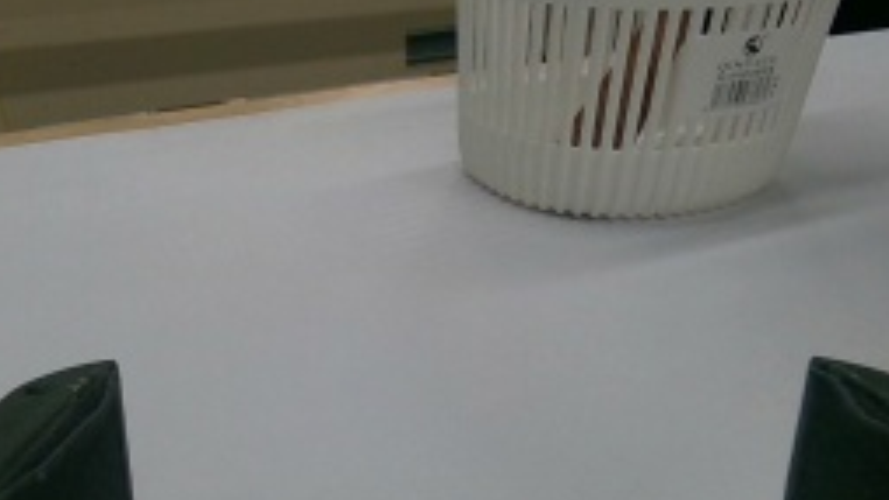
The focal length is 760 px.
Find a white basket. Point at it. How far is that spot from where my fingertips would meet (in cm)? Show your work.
Where the fingertips would meet: pixel (440, 399), depth ≈ 11.4 cm
White basket: pixel (638, 47), depth ≈ 26.6 cm
Ahead = object depth - fingertip depth = 26.6 - 11.4 = 15.2 cm
Right of the fingertips ≈ 8.3 cm
Down from the fingertips ≈ -11.4 cm
Total distance = √(ahead² + right² + down²) = √(15.2² + 8.3² + (-11.4)²) = 20.7 cm
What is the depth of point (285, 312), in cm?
25.7
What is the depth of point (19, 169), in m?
0.373
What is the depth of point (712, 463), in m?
0.194
